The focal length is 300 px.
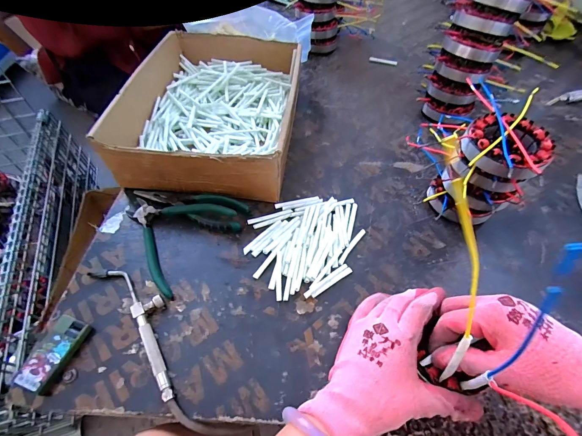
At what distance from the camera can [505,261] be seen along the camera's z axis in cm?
39.0

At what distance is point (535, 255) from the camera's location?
0.388 metres

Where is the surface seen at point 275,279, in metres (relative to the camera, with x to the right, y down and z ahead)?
(-0.018, 0.072, 0.354)

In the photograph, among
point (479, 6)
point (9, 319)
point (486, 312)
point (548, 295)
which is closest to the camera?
point (486, 312)

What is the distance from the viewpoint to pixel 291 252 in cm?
37.1

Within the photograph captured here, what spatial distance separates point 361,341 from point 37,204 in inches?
31.68

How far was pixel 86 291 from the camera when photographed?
340mm

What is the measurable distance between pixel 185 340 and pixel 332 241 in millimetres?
203

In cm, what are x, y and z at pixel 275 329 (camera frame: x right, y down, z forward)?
(-1.6, 12.0, 32.3)

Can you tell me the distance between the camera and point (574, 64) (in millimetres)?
704

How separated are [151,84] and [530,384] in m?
0.585

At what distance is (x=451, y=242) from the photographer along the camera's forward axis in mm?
399

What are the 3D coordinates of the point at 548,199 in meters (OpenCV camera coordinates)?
(0.382, -0.028, 0.444)

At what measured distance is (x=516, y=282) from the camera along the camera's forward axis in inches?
14.69

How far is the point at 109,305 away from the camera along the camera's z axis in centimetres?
33.1

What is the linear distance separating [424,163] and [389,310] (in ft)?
0.953

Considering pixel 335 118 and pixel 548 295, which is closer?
pixel 548 295

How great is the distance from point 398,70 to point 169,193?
558 mm

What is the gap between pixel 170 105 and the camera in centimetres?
50.0

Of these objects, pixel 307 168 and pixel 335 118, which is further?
pixel 335 118

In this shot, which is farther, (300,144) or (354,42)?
(354,42)

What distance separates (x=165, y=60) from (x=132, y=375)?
488 mm

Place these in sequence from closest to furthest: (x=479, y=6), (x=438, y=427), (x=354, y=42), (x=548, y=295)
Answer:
(x=438, y=427), (x=548, y=295), (x=479, y=6), (x=354, y=42)
